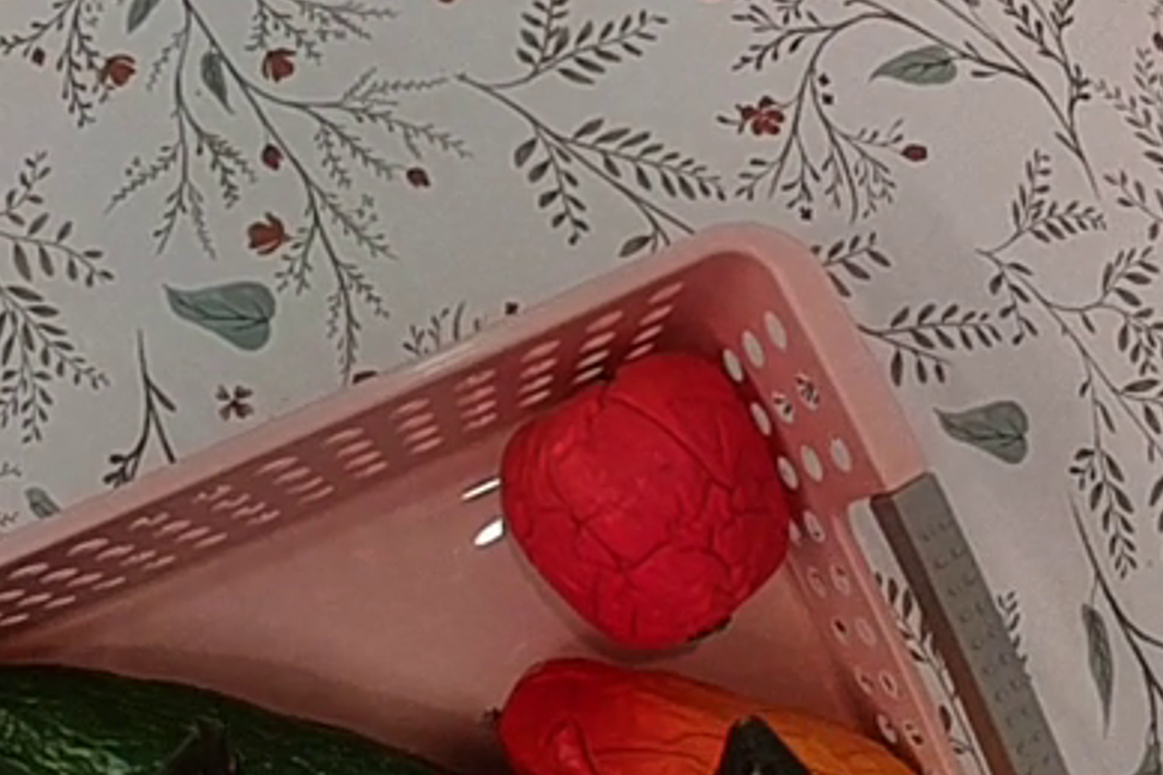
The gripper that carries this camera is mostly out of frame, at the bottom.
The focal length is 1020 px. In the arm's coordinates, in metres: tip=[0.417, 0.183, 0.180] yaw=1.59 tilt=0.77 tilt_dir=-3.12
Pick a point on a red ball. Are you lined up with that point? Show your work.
Red ball: pixel (641, 501)
Spot straight below the gripper: (477, 656)
Offset right in the picture ≈ 0.035 m
Offset up in the picture ≈ 0.035 m
Picture right, in the arm's axes = (cos(yaw), sin(yaw)) = (cos(1.59), sin(1.59)) = (-0.019, 1.000)
Picture up, in the arm's axes = (-sin(yaw), cos(yaw)) = (-1.000, -0.019)
Move = offset right × picture right + offset up × picture up = 0.035 × (-0.019, 1.000) + 0.035 × (-1.000, -0.019) = (-0.036, 0.034) m
New position = tip + move = (0.417, 0.183) + (-0.036, 0.034) = (0.381, 0.217) m
Distance to move = √((-0.036)² + 0.034²) = 0.050 m
Lined up (within 0.02 m)? 0.050 ≥ 0.02, so no
